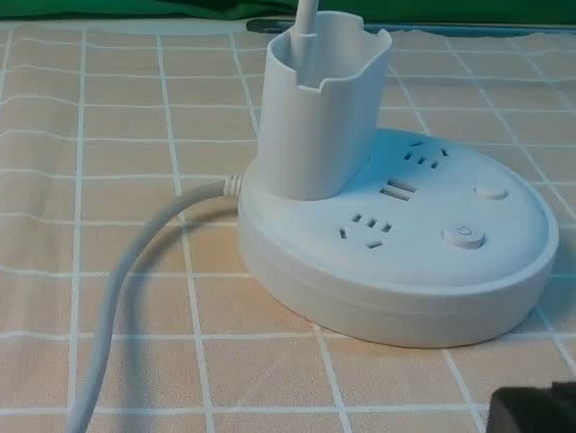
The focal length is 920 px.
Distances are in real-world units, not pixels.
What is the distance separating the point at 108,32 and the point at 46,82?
0.084m

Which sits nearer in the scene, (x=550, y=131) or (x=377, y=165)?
(x=377, y=165)

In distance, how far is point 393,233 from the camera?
36.5 cm

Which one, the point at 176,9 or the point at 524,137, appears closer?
the point at 524,137

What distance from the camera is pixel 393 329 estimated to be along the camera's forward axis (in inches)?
13.88

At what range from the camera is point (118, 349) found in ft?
1.100

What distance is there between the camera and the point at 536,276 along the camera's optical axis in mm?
365

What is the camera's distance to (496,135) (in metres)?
0.513

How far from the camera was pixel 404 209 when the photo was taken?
382 mm

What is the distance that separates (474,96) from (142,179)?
0.718 feet

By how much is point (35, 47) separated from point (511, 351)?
1.103 ft

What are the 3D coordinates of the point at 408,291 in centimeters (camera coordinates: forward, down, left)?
(34.1, 2.7, -4.4)

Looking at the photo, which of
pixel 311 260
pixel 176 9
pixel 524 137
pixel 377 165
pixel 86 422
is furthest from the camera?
pixel 176 9

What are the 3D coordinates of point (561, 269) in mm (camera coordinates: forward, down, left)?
(414, 23, -118)

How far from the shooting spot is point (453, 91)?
21.85 inches

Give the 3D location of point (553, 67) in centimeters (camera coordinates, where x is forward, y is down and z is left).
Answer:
(59.9, -9.3, -16.5)

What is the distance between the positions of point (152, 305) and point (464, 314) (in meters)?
0.119

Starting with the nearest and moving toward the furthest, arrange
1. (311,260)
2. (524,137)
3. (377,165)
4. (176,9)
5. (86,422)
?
(86,422) → (311,260) → (377,165) → (524,137) → (176,9)

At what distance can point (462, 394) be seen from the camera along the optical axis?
0.340 m

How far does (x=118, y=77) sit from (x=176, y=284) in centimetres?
19.3

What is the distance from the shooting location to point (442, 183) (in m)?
0.404

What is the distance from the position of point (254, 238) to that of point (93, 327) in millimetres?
75

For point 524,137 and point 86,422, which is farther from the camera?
point 524,137
